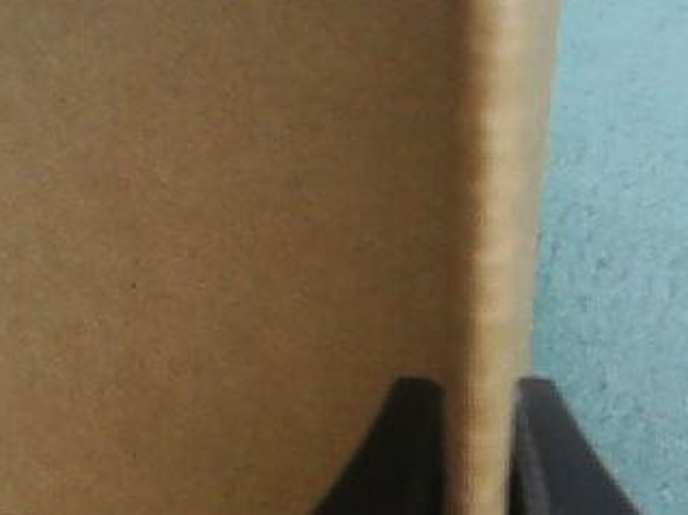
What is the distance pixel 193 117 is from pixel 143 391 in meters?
0.052

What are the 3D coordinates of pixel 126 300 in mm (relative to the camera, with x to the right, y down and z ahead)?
(-39, 7, 199)

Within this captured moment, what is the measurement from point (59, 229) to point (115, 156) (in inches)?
0.72

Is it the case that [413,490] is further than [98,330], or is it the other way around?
[98,330]

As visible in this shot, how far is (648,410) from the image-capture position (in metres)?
0.339

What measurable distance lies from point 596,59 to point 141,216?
22.1cm

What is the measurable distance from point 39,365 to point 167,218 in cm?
4.0

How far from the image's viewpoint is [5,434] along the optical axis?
21.3cm

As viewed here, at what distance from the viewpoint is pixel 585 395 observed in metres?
0.342

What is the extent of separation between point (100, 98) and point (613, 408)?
21.3cm

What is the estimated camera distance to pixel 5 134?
0.196 metres

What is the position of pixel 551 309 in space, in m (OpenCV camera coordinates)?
(0.068, 0.017, 0.349)

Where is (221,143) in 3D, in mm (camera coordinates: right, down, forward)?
(-21, -20, 183)

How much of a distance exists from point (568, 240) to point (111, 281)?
194 mm

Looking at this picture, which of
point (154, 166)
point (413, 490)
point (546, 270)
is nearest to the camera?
point (413, 490)

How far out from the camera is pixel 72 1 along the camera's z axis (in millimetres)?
185

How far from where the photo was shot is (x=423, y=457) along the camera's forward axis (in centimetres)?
10.0

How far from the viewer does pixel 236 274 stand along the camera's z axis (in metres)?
0.190

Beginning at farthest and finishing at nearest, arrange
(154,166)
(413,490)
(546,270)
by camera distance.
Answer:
1. (546,270)
2. (154,166)
3. (413,490)

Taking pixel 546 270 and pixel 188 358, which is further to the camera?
pixel 546 270

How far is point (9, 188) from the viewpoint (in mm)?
199

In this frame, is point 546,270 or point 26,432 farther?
point 546,270

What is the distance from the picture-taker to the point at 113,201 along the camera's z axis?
0.637 feet
